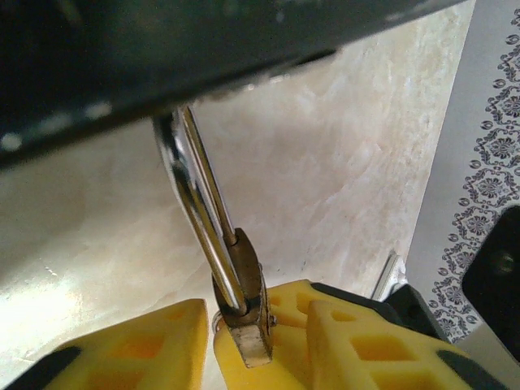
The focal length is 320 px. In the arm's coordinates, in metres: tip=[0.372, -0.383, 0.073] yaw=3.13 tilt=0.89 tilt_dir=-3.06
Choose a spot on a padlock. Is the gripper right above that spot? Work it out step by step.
Padlock: pixel (246, 276)
Spot straight below the gripper: (149, 251)
Error right in the picture ≈ -0.004 m
Error up in the picture ≈ 0.016 m, ignoring height (the point only appears below the landing spot because of the viewpoint)
Picture right, in the arm's axes = (cos(yaw), sin(yaw)) = (cos(3.13), sin(3.13)) = (-1.000, 0.012)
Picture up, in the arm's axes = (-sin(yaw), cos(yaw)) = (-0.012, -1.000)
Move = error right × picture right + error up × picture up = -0.004 × (-1.000, 0.012) + 0.016 × (-0.012, -1.000) = (0.004, -0.016) m
Target = tip + move = (0.372, -0.383) + (0.004, -0.016) = (0.376, -0.399) m
Distance to move = √(0.004² + (-0.016)²) = 0.016 m
Lined up (within 0.02 m)? 0.016 < 0.02, so yes
